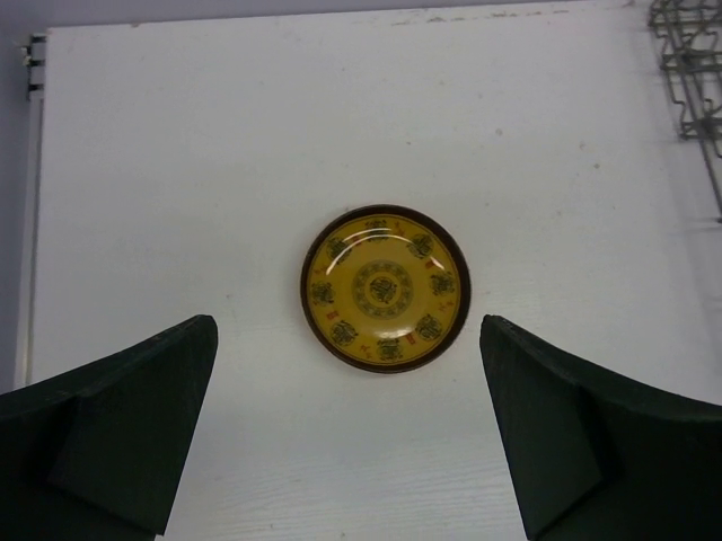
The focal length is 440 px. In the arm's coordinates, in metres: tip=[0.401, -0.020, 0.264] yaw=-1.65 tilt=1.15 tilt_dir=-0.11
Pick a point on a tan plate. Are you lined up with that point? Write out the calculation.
Tan plate: pixel (385, 276)
Spot straight below the gripper: (338, 368)
Offset right in the image ≈ 0.041 m
Offset up in the image ≈ 0.079 m
Image right, in the arm's axes = (cos(yaw), sin(yaw)) = (cos(-1.65), sin(-1.65)) = (-0.079, -0.997)
Image up, in the arm's axes = (-sin(yaw), cos(yaw)) = (0.997, -0.079)
Move = offset right × image right + offset up × image up = 0.041 × (-0.079, -0.997) + 0.079 × (0.997, -0.079) = (0.076, -0.047) m
New position = tip + move = (0.401, -0.020) + (0.076, -0.047) = (0.477, -0.067) m
Length of the move = √(0.076² + (-0.047)²) = 0.089 m
Lined up (within 0.02 m)? 0.089 ≥ 0.02, so no
